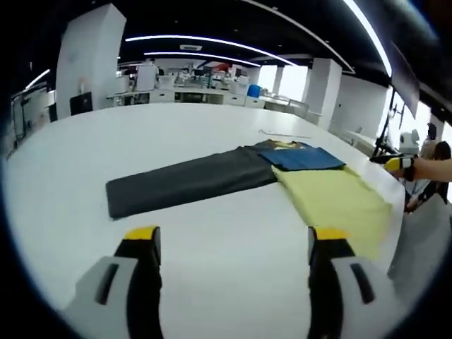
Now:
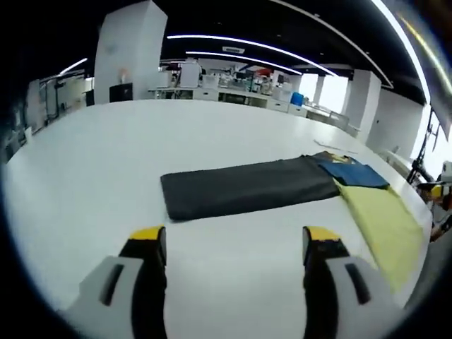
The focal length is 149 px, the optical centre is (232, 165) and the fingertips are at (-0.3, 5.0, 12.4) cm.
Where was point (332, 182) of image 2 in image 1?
[269, 169]
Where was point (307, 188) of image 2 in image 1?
[236, 178]
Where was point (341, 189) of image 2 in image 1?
[278, 175]
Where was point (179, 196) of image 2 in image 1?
[119, 198]
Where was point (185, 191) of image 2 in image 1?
[125, 193]
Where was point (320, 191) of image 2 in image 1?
[252, 179]
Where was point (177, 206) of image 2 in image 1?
[117, 207]
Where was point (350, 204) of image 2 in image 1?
[288, 189]
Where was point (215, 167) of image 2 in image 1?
[154, 168]
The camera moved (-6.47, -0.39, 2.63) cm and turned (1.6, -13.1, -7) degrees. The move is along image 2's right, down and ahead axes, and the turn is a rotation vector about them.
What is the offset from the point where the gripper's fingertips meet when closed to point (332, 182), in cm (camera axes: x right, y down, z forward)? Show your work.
Match in image 1: (269, 169)
Lens distortion: too large to triangulate
Estimated depth ≈ 26.7 cm
Right of the camera ≈ 21.6 cm
Down from the camera ≈ 3.7 cm
Offset = (right, down, depth) - fingertips = (21.6, 3.7, 26.7) - (-0.3, 5.0, 12.4) = (21.9, -1.3, 14.3) cm
Would closing now pinch that exact spot? no
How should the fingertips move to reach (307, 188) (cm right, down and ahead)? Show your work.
Match in image 1: (236, 178)
Lens distortion: too large to triangulate
Estimated depth ≈ 23.9 cm
Right of the camera ≈ 13.3 cm
Down from the camera ≈ 4.1 cm
Offset = (right, down, depth) - fingertips = (13.3, 4.1, 23.9) - (-0.3, 5.0, 12.4) = (13.6, -0.9, 11.5) cm
Would closing now pinch that exact spot? no
